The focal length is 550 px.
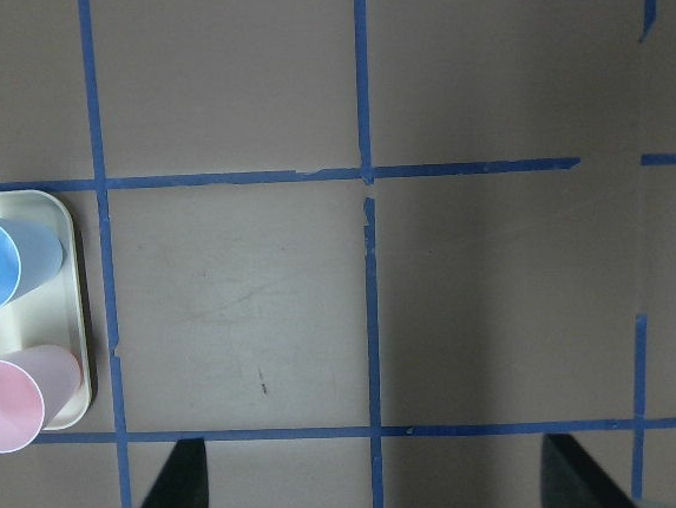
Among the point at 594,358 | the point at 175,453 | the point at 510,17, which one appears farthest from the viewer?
the point at 594,358

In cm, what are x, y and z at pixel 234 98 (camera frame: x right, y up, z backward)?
(-9.1, 13.6, -47.6)

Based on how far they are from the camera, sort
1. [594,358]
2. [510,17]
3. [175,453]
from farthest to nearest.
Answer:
[594,358] → [510,17] → [175,453]

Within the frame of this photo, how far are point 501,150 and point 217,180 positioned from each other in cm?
25.1

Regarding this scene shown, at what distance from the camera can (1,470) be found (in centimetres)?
52.2

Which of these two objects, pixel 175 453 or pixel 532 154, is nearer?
pixel 175 453

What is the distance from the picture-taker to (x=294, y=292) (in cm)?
49.6

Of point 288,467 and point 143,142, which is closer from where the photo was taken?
point 143,142

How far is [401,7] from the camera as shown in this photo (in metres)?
0.465

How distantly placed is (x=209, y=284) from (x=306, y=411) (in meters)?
0.148

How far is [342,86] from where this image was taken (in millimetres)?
473

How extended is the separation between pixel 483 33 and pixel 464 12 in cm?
2.4

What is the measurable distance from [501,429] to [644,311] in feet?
0.544

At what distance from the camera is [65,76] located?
0.476 metres

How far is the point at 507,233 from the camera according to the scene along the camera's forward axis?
1.595ft

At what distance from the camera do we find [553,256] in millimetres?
488

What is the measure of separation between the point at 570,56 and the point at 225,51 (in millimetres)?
295

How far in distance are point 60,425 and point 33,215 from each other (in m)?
0.195

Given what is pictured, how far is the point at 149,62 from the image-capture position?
0.473 m

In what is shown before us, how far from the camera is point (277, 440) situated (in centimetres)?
51.3

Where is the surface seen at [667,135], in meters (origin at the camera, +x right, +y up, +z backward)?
(0.283, 0.102, -0.474)

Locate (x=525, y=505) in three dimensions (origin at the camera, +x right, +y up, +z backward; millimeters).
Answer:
(176, -236, -517)
